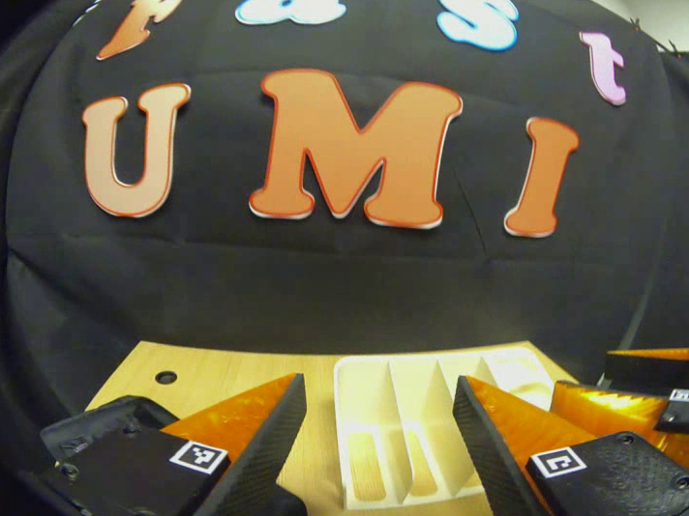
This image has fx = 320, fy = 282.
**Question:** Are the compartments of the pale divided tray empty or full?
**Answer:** They look empty

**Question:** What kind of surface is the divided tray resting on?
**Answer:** It is resting on a light wood-coloured tabletop.

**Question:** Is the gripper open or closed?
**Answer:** The gripper is open, with a wide gap between its two fingers.

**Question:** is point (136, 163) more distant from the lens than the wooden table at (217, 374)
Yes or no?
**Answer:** No.

